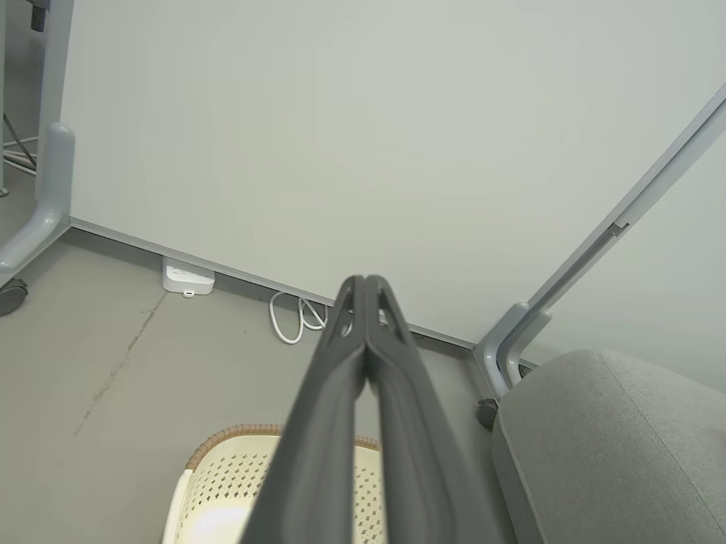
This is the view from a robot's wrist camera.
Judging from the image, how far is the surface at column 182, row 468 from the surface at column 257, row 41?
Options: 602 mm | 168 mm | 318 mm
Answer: 602 mm
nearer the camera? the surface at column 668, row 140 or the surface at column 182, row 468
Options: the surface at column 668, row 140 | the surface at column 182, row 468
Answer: the surface at column 182, row 468
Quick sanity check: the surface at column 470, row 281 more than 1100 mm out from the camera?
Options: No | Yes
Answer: No
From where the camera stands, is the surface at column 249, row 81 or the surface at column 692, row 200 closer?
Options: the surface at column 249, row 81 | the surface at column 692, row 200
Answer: the surface at column 249, row 81
